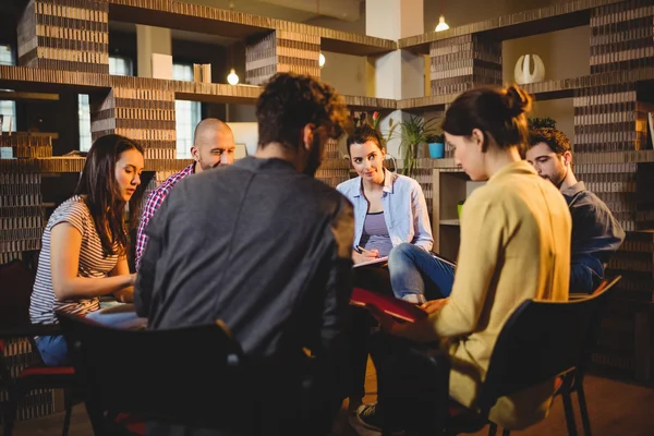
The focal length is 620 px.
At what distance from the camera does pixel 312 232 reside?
52.1 inches

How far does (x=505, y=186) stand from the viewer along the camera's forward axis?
1.54 meters

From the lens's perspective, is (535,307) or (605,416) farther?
(605,416)

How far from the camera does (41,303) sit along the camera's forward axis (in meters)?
2.23

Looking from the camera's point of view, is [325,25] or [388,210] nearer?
[388,210]

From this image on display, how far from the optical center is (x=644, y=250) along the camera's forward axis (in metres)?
3.38

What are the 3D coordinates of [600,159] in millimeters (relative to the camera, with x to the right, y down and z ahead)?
(1544, -330, 3533)

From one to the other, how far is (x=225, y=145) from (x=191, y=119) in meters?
8.16

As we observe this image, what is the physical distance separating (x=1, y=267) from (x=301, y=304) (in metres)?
1.45

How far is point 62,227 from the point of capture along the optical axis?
82.0 inches

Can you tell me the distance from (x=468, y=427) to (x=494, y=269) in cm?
46

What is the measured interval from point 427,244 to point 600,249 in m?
0.95

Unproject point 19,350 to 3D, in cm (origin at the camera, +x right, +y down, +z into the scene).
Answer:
(-145, 62, 295)

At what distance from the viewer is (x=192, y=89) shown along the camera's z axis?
3.59 m

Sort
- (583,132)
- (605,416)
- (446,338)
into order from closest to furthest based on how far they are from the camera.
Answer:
(446,338) → (605,416) → (583,132)

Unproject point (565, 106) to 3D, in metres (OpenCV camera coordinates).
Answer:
(2.41, -1.13, 6.33)

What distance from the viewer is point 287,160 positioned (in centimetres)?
144

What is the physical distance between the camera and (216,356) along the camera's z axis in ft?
3.93

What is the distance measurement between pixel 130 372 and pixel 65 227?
0.98 metres

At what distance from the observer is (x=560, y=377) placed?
1.91 meters

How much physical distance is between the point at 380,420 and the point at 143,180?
2.22m

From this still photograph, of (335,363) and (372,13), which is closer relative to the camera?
(335,363)

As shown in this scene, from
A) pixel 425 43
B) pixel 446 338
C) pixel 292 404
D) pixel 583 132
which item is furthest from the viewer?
pixel 425 43
